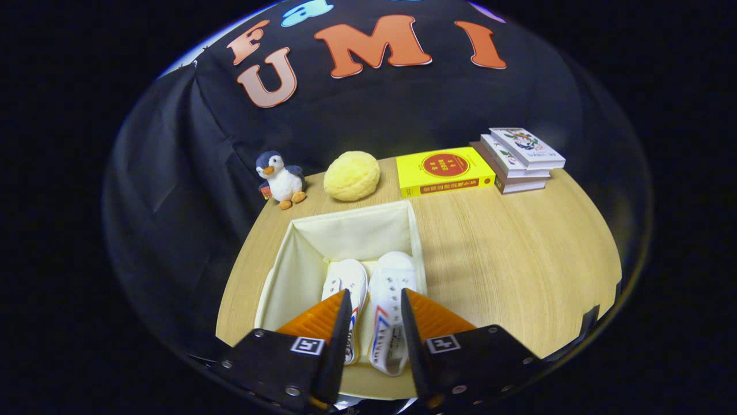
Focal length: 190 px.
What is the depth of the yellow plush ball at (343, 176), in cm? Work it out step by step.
True span ≈ 15.4 cm
Endpoints: (324, 176), (379, 176)
Span in the image = 379 - 324 = 55 px
Depth = focal length · true span / span in the image = 190 · 15.4 / 55 = 53.2 cm
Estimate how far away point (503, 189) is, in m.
0.406
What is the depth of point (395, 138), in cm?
72.3
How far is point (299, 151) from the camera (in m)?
0.840
